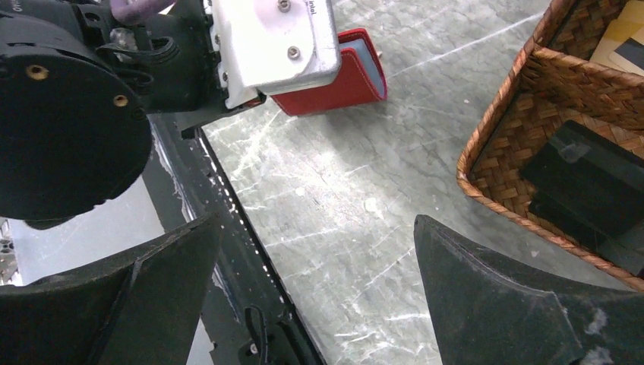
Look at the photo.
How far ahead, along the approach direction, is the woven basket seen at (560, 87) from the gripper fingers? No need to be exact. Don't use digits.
eleven centimetres
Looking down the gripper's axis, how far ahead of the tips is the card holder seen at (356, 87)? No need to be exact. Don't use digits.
seventeen centimetres
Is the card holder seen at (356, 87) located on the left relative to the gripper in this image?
no
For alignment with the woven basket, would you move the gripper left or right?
right
